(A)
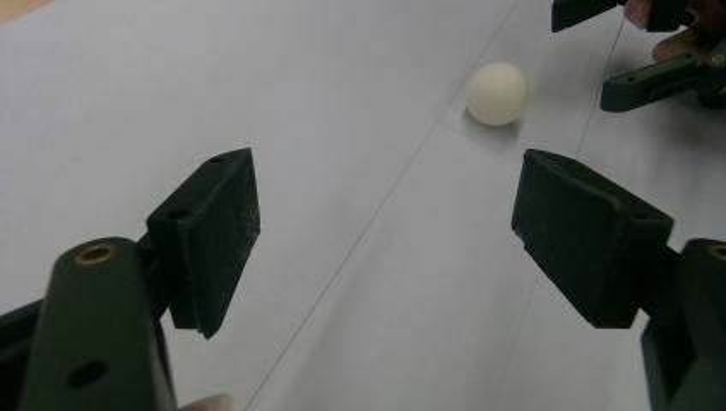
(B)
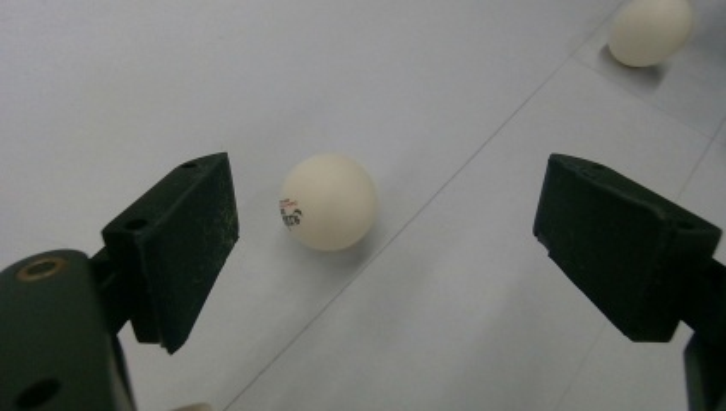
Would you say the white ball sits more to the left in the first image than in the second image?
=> no
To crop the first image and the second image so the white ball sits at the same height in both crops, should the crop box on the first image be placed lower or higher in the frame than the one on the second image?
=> higher
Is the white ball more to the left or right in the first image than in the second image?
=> right
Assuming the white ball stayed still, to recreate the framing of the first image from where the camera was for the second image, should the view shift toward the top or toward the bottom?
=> toward the bottom
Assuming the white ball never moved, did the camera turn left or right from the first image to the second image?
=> right
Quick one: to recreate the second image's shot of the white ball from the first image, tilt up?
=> yes
